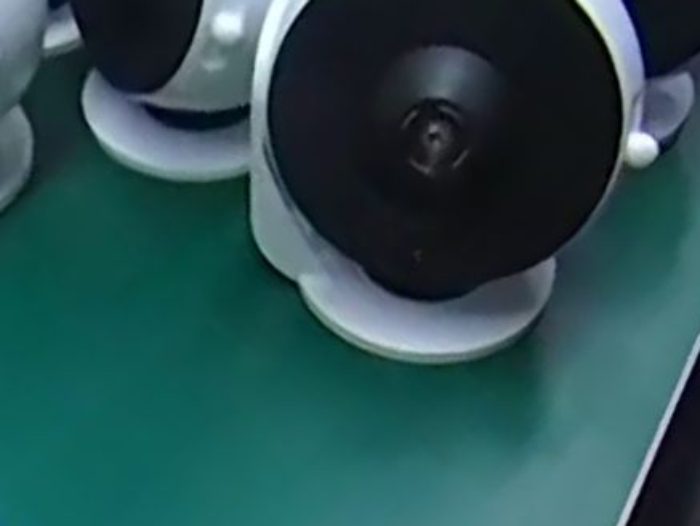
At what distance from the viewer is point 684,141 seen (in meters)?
0.461

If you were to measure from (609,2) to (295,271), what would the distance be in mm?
129

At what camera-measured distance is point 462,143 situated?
0.319 m

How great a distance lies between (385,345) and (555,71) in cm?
10.9

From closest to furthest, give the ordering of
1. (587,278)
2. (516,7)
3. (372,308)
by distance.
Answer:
(516,7) < (372,308) < (587,278)

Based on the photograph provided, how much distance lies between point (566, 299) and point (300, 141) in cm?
13.3

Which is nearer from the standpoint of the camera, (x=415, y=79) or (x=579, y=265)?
(x=415, y=79)

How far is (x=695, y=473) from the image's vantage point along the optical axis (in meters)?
0.664

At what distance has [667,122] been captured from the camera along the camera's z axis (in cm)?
46.1

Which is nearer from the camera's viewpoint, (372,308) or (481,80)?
(481,80)

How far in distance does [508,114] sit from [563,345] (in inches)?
4.69

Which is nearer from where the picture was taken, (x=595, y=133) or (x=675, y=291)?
(x=595, y=133)

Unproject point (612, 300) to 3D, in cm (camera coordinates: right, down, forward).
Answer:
(9.3, 1.3, 42.5)

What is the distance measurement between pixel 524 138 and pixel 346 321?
97 millimetres

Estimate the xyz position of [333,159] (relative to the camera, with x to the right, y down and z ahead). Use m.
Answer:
(-0.004, -0.029, 0.337)

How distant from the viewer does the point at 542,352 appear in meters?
0.410

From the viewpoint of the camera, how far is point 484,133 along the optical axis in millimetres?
321

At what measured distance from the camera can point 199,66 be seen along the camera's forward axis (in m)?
0.375

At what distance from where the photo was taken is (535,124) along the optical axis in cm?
32.4

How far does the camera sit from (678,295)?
417 mm

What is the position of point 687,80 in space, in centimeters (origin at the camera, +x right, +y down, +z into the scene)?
(13.0, -7.0, 46.5)

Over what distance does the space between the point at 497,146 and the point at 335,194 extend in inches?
1.99

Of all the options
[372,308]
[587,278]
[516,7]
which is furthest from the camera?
[587,278]
